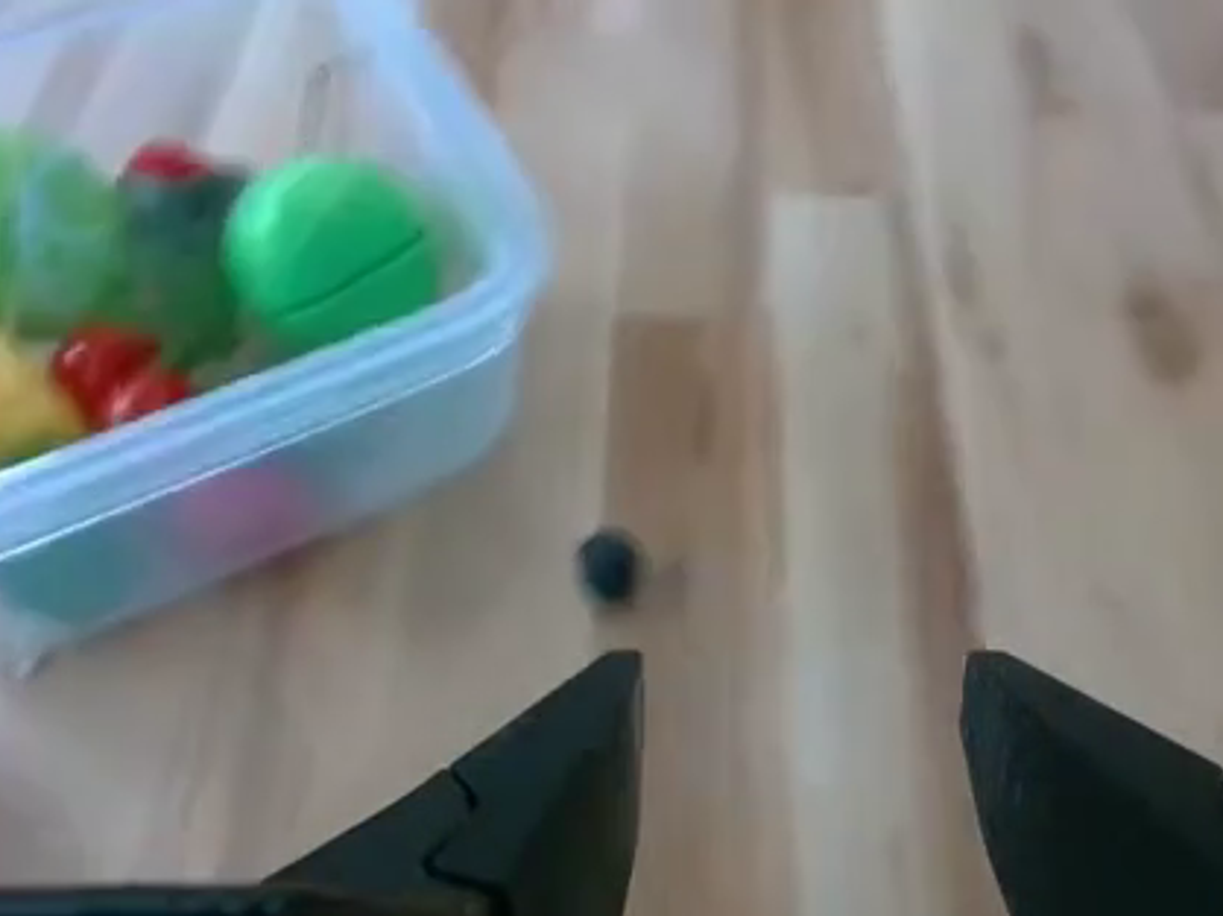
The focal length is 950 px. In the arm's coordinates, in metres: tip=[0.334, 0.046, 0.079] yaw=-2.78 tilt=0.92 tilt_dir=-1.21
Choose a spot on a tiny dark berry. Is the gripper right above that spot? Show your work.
Tiny dark berry: pixel (607, 566)
Going straight down, the gripper lands at: (790, 878)
Offset right in the image ≈ -0.039 m
Offset up in the image ≈ 0.066 m
Image right, in the arm's axes = (cos(yaw), sin(yaw)) = (cos(-2.78), sin(-2.78)) = (-0.935, -0.354)
Image up, in the arm's axes = (-sin(yaw), cos(yaw)) = (0.354, -0.935)
Move = offset right × image right + offset up × image up = -0.039 × (-0.935, -0.354) + 0.066 × (0.354, -0.935) = (0.060, -0.048) m
Goal = tip + move = (0.334, 0.046) + (0.060, -0.048) = (0.394, -0.002) m
Distance to move = √(0.060² + (-0.048)²) = 0.077 m
Lined up (within 0.02 m)? 0.077 ≥ 0.02, so no
